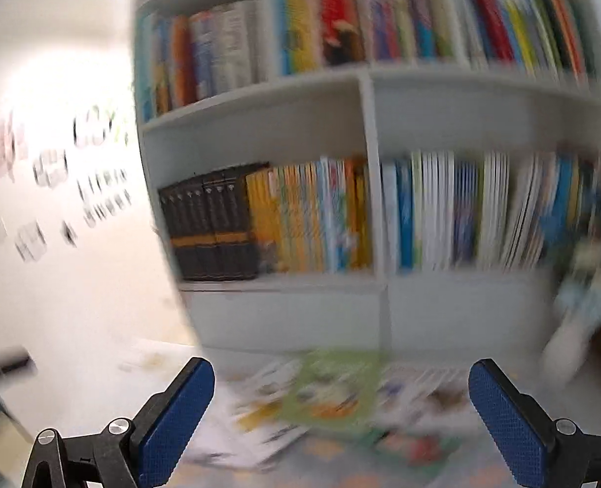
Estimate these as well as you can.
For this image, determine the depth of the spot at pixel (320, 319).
Close to 643 mm.

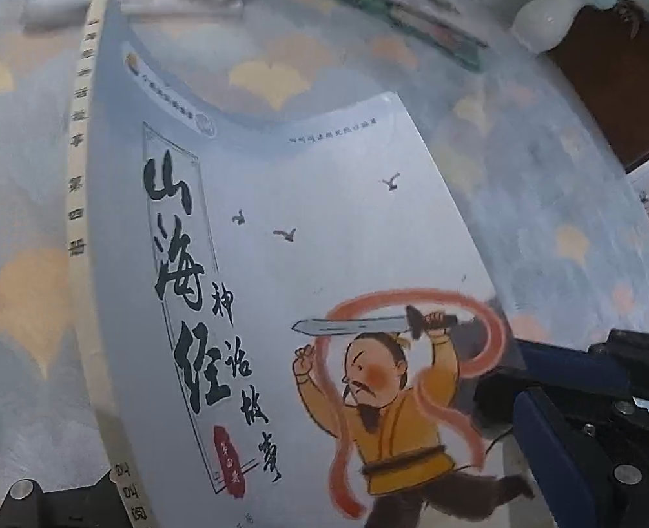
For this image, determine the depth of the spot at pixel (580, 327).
Close to 258 mm.

